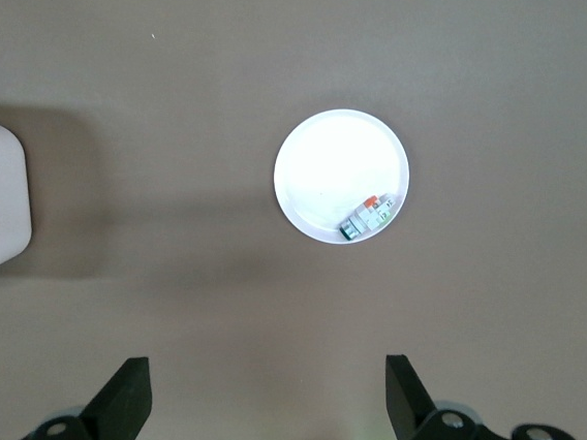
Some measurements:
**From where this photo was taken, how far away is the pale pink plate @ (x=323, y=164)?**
Around 56 centimetres

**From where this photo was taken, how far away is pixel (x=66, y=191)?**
Around 59 centimetres

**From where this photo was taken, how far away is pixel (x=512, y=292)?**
Around 59 centimetres

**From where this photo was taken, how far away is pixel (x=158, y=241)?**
Around 60 centimetres

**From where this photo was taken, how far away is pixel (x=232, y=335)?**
Around 62 centimetres

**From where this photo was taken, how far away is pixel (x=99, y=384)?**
Around 65 centimetres

